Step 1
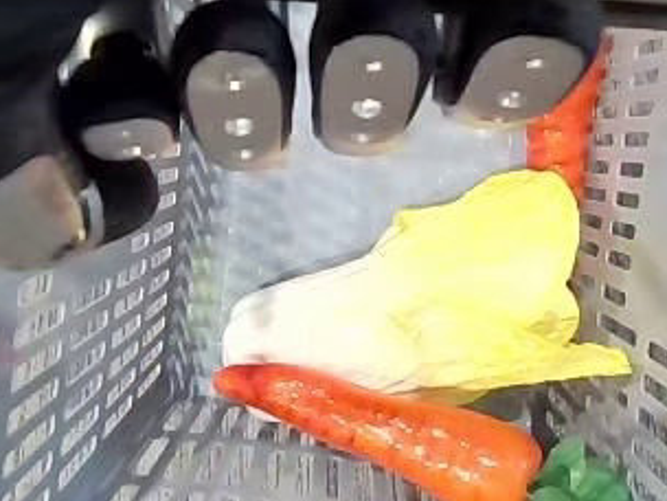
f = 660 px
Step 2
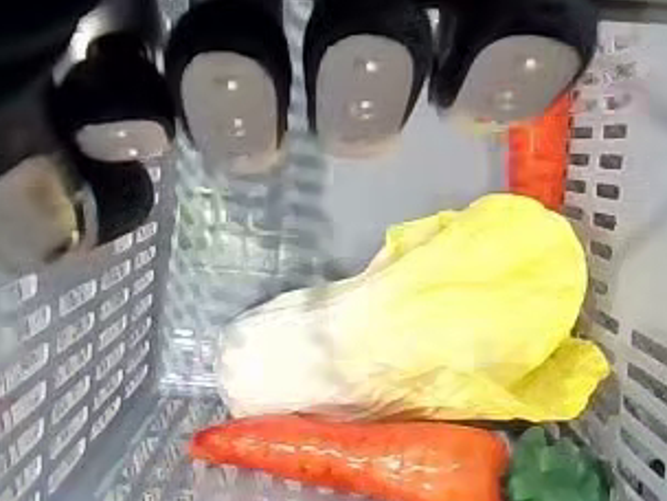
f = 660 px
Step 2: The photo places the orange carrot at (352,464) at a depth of 31.7 cm.
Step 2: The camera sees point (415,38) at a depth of 7.5 cm.
